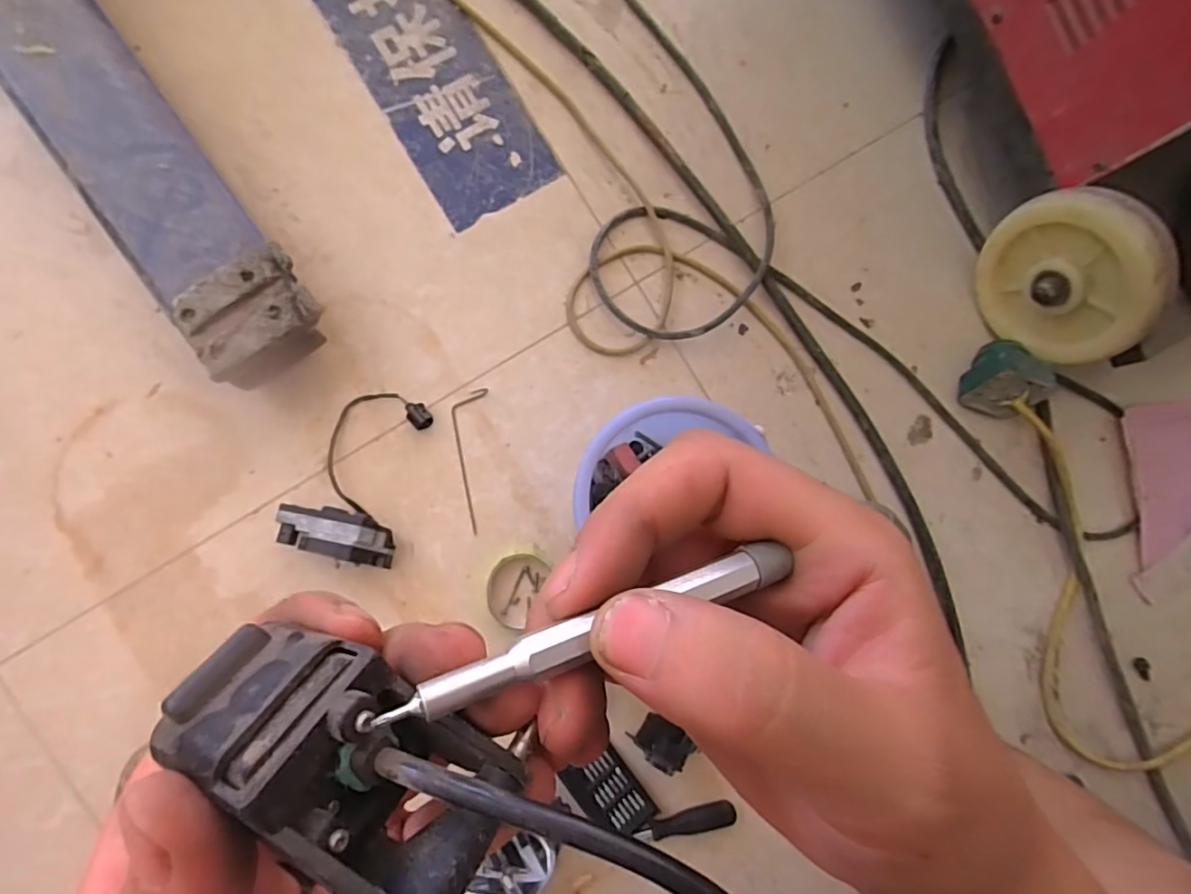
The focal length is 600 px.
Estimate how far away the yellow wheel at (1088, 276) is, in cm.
67.8
